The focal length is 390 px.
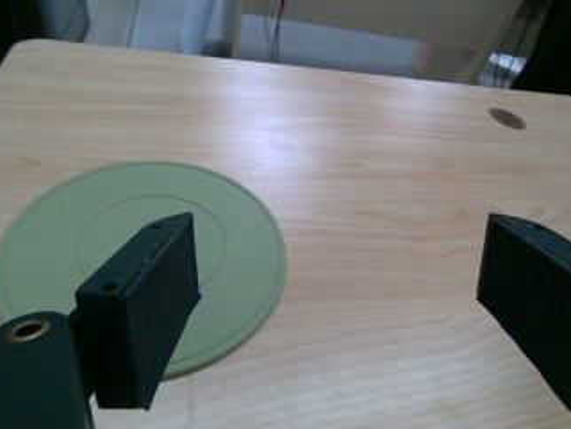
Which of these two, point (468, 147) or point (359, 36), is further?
point (359, 36)

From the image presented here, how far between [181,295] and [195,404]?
0.395 ft

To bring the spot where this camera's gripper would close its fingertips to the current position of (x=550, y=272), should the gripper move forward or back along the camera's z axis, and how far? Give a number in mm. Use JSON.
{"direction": "back", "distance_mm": 43}

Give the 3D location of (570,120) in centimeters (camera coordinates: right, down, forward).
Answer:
(39.4, -13.0, 51.2)

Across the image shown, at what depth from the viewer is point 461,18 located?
1558mm

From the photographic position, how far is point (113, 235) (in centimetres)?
23.4

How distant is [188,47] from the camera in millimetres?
1789

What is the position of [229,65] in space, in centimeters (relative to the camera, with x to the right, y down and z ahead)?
(-6.1, -16.4, 42.9)

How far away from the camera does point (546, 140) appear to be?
0.46 m

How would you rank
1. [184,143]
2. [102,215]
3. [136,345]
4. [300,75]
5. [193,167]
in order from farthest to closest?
[300,75] > [184,143] > [193,167] > [102,215] > [136,345]

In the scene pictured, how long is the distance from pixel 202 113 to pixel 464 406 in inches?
11.71

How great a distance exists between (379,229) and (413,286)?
52 millimetres

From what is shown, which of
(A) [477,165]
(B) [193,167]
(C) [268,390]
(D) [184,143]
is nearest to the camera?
(C) [268,390]

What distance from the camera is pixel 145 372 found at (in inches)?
2.72

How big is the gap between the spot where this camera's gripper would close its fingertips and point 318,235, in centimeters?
15.9

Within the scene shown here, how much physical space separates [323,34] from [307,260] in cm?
220.8

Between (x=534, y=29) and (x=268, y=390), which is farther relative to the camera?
(x=534, y=29)

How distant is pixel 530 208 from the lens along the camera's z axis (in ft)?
1.13

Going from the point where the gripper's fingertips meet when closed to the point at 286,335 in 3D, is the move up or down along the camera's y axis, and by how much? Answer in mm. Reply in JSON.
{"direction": "down", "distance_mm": 59}

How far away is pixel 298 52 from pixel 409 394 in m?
1.97

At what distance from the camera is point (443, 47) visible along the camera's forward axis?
6.511ft

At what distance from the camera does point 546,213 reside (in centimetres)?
34.4

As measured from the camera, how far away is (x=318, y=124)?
0.38 metres

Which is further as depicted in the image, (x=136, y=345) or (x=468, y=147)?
(x=468, y=147)

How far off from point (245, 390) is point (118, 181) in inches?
6.36

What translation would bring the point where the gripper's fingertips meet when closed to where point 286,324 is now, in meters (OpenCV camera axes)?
(-0.015, 0.054, 0.105)

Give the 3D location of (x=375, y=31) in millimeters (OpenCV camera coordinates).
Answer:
(369, -748, 1561)
